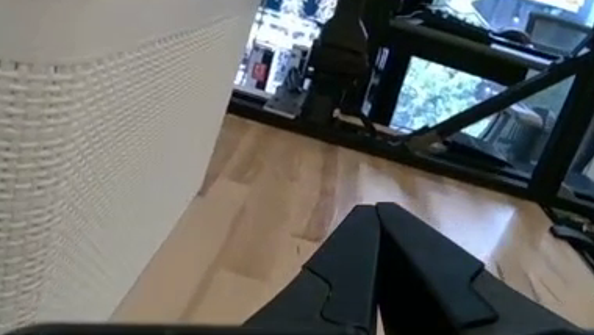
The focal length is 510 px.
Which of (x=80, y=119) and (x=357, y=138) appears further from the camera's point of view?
(x=357, y=138)

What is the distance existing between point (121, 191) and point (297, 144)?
1.484ft

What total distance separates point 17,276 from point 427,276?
173 millimetres

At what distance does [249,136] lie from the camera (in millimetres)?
677

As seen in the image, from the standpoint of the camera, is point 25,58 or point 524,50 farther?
point 524,50

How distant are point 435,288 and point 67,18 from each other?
0.14 metres

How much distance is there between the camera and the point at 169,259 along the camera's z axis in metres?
0.40

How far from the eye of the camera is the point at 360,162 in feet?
2.31

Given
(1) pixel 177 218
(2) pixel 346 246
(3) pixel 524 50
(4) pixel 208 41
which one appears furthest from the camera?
(3) pixel 524 50

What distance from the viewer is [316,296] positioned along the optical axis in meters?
0.07

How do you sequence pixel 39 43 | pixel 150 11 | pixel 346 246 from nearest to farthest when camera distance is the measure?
pixel 346 246 → pixel 39 43 → pixel 150 11

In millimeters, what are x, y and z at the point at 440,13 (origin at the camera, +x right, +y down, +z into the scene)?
(289, -311, 993)

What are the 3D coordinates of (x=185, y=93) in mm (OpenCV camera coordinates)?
(-68, -45, 308)

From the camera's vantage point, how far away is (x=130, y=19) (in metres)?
0.19

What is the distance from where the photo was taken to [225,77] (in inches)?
16.40

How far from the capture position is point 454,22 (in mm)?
971

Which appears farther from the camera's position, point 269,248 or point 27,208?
point 269,248

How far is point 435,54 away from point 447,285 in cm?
97.6

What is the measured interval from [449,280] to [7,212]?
0.16 m

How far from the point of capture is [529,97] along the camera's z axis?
0.71 meters

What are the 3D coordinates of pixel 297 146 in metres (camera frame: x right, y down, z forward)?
(0.002, -0.029, 0.693)

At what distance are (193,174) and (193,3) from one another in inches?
8.07

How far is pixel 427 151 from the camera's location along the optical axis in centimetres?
75.8
